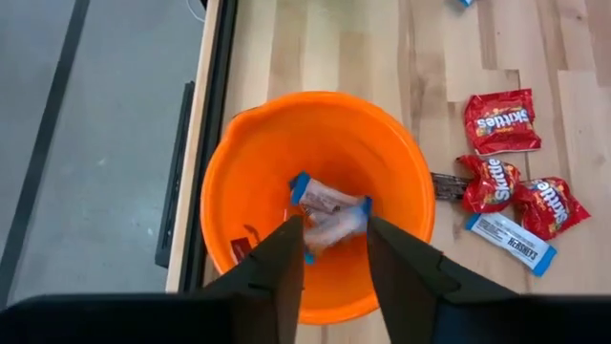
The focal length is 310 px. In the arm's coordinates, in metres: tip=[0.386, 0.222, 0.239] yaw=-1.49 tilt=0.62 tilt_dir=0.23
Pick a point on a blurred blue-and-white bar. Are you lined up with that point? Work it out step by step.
Blurred blue-and-white bar: at (336, 226)
Going straight down, the gripper lands at: (342, 248)
Error right in the image ≈ -0.004 m
Error up in the image ≈ 0.020 m
Image right, in the arm's axes = (cos(yaw), sin(yaw)) = (cos(-1.49), sin(-1.49)) = (0.081, -0.997)
Image up, in the arm's axes = (-sin(yaw), cos(yaw)) = (0.997, 0.081)
Move = error right * image right + error up * image up = -0.004 * (0.081, -0.997) + 0.020 * (0.997, 0.081) = (0.020, 0.006) m
Goal = tip + move = (0.386, 0.222) + (0.020, 0.006) = (0.406, 0.228) m
Distance to move = sqrt(0.020^2 + 0.006^2) = 0.021 m
Lined up (within 0.02 m)? 0.021 >= 0.02, so no
